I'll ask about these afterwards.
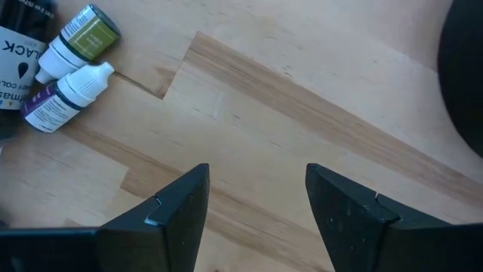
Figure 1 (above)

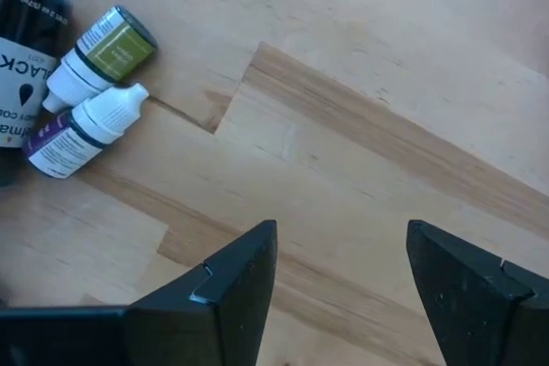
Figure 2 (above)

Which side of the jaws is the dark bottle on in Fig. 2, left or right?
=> left
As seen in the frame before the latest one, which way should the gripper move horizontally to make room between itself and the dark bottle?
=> right
